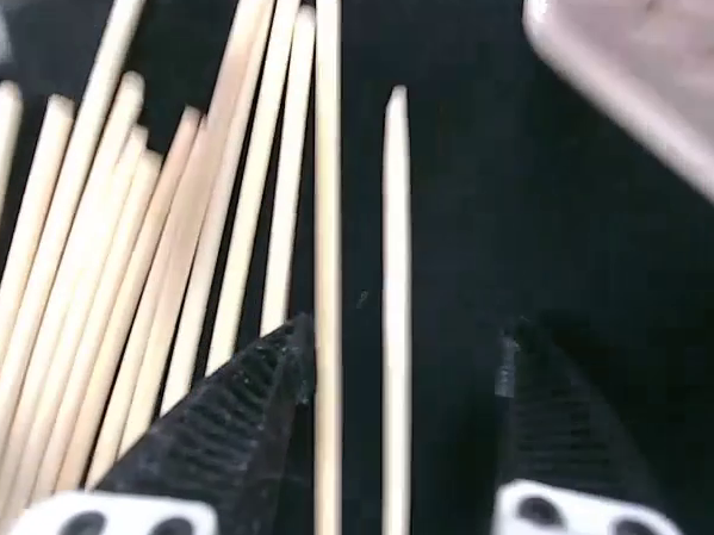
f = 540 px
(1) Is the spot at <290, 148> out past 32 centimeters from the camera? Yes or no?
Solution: no
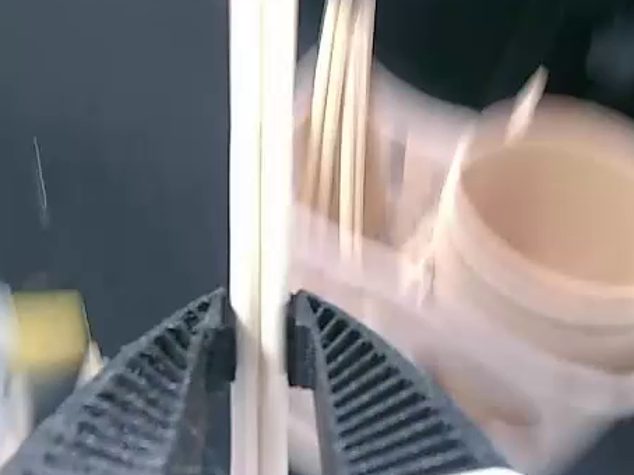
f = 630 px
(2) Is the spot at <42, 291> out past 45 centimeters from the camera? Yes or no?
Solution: no
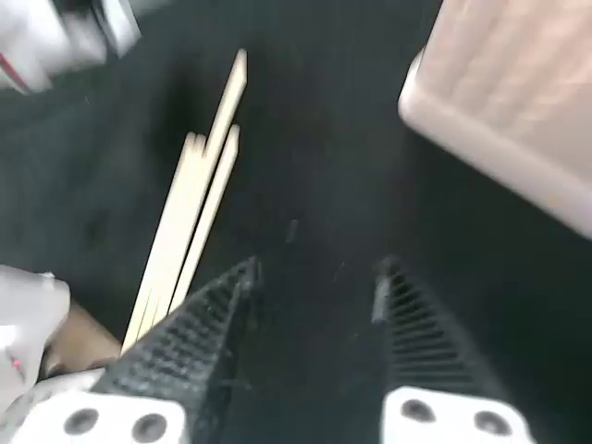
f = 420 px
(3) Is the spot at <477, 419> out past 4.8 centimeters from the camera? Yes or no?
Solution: yes
